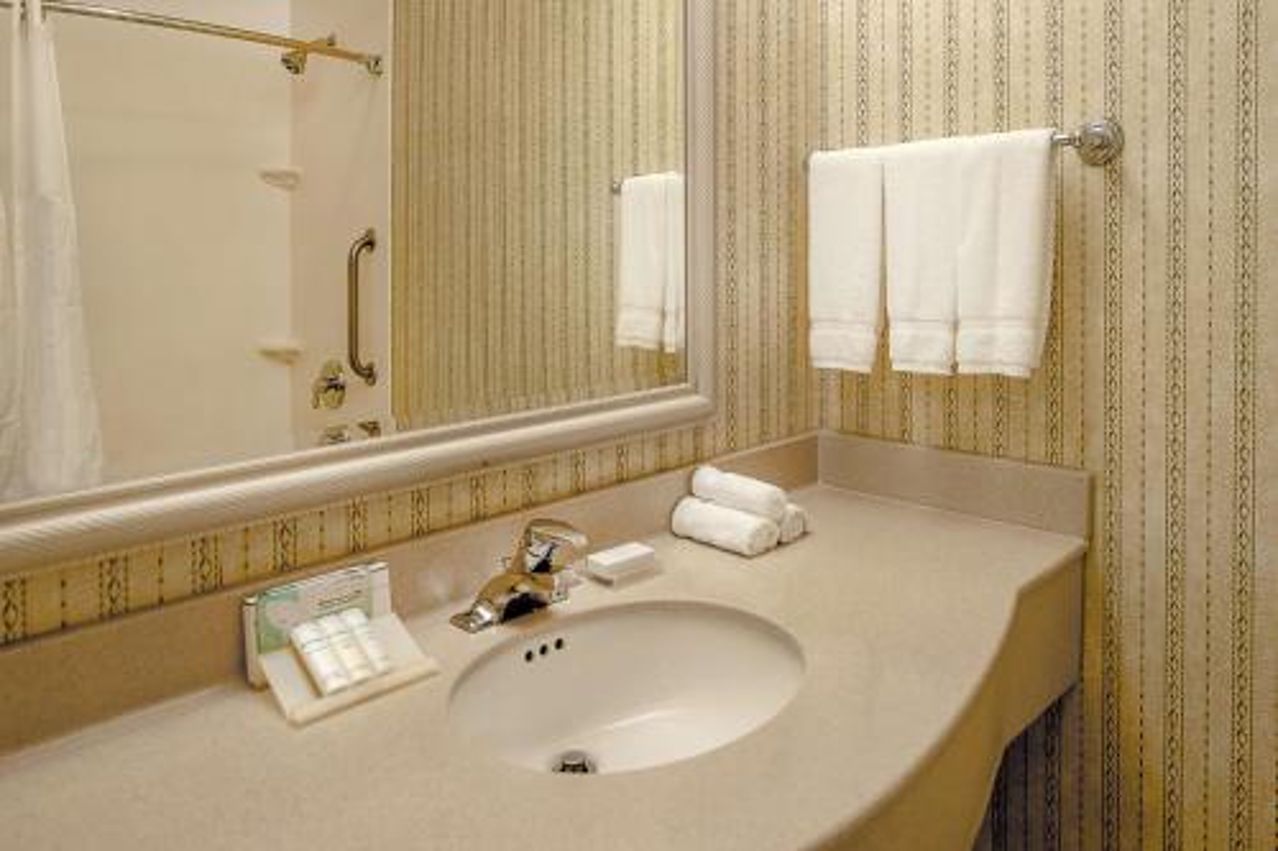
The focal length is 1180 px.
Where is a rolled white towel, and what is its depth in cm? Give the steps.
Location: (724, 527)
Edges: (676, 514), (778, 540)
Apparent size = sqrt((778 - 676)**2 + (540 - 514)**2) = 105 px
Real size ~ 14.4 cm
Distance = focal length * real size / apparent size = 1180 * 14.4 / 105 = 161.8 cm
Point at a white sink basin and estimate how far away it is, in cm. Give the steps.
Location: (627, 686)
Edges: (448, 711), (801, 663)
Apparent size = sqrt((801 - 448)**2 + (711 - 663)**2) = 356 px
Real size ~ 42.0 cm
Distance = focal length * real size / apparent size = 1180 * 42.0 / 356 = 139.2 cm
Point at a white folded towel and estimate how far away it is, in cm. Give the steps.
Location: (1005, 251)
Edges: (998, 374), (1013, 134)
Apparent size = sqrt((1013 - 998)**2 + (374 - 134)**2) = 240 px
Real size ~ 32.5 cm
Distance = focal length * real size / apparent size = 1180 * 32.5 / 240 = 159.8 cm
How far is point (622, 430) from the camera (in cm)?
158.0
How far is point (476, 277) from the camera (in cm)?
148.4
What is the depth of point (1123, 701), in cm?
164.2
